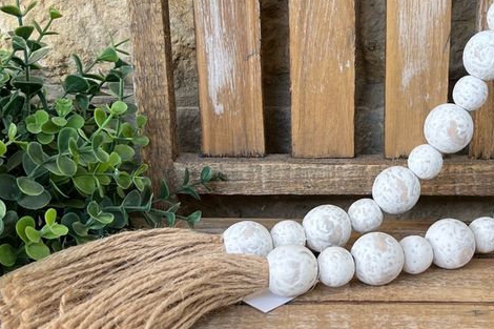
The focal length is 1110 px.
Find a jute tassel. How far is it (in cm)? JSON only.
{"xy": [127, 316], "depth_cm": 57.7}
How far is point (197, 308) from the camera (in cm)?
59.8
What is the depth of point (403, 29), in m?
0.718
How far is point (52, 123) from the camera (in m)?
0.648
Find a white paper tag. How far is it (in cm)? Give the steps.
Position in the image: (266, 301)
Opposite edges: (242, 301), (290, 301)
Size in pixels = 290 - 242 = 48 px
Real size: about 2.7 cm
Depth = focal length * real size / size in pixels = 1110 * 2.7 / 48 = 62.4 cm
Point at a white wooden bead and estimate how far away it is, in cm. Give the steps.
Position in the image: (451, 243)
Opposite edges: (439, 220), (461, 266)
Size in pixels = sqrt((461 - 439)^2 + (266 - 220)^2) = 51 px
Real size: about 3.1 cm
Depth = focal length * real size / size in pixels = 1110 * 3.1 / 51 = 67.5 cm
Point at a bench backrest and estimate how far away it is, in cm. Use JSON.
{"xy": [335, 3], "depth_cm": 71.4}
